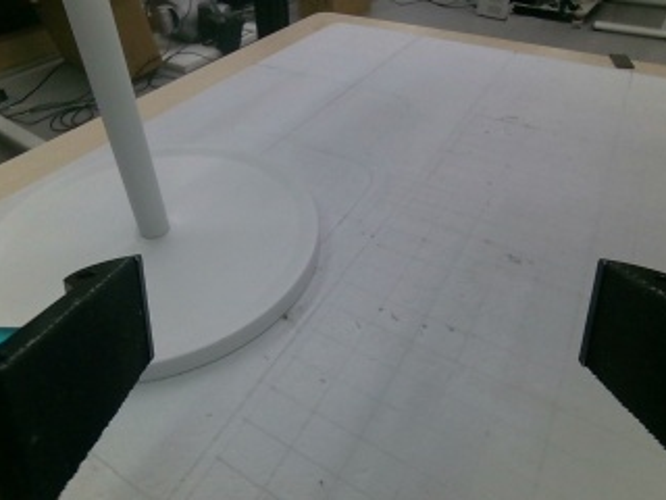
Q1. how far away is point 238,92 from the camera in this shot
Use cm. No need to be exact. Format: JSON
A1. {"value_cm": 47}

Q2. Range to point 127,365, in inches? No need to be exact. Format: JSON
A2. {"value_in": 3}

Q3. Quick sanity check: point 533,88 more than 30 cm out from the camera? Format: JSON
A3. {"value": true}

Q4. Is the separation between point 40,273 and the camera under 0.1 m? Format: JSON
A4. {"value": false}

